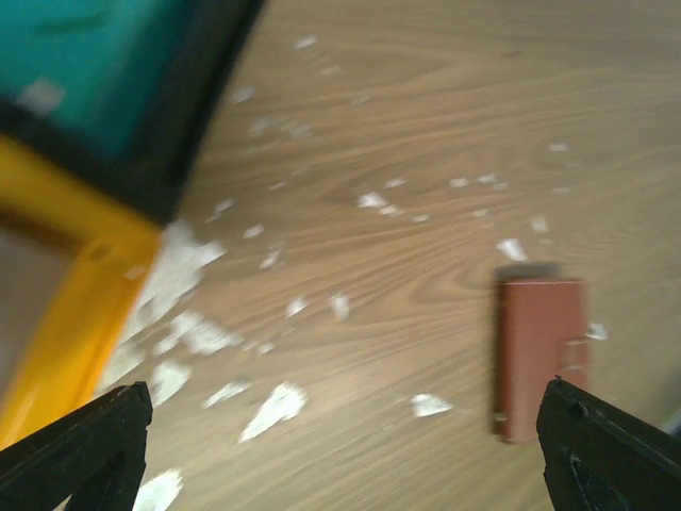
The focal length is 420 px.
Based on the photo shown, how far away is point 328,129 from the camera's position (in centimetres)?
21.6

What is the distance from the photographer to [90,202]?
0.374ft

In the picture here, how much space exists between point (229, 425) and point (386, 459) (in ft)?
0.312

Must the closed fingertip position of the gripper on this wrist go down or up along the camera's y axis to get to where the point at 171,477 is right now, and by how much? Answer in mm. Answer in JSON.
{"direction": "down", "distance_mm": 60}

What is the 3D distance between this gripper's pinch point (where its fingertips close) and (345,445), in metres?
0.141

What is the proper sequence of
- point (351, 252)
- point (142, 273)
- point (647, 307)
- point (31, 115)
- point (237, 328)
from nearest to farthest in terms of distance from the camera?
point (31, 115)
point (142, 273)
point (237, 328)
point (351, 252)
point (647, 307)

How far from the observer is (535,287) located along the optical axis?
27.2cm

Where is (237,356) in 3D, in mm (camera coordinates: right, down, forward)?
(-47, 44, 193)

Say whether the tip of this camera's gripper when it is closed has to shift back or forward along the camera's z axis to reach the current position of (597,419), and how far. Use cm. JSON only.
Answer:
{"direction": "back", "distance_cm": 2.2}

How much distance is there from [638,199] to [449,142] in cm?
22.4

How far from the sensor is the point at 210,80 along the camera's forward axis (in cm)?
15.3

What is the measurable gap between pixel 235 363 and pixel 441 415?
134 millimetres

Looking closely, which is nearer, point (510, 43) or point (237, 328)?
point (237, 328)

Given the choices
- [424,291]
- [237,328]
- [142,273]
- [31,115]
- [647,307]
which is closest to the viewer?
[31,115]

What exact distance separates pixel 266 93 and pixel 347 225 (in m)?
0.076

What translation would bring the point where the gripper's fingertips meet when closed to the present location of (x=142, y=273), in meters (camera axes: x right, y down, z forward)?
(-0.070, -0.030, 0.050)

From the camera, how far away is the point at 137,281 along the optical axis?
5.73 inches

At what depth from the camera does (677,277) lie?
397 millimetres

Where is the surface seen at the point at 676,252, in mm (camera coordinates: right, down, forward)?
(324, -7, 396)

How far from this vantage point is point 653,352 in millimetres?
376

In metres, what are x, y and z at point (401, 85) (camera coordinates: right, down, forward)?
(0.036, -0.100, 0.239)

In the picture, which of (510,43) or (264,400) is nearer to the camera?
(264,400)

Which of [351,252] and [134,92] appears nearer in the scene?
[134,92]

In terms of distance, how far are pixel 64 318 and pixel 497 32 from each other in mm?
297

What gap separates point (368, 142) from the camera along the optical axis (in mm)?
228

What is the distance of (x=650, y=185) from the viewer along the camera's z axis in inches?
14.69

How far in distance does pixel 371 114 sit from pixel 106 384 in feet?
0.598
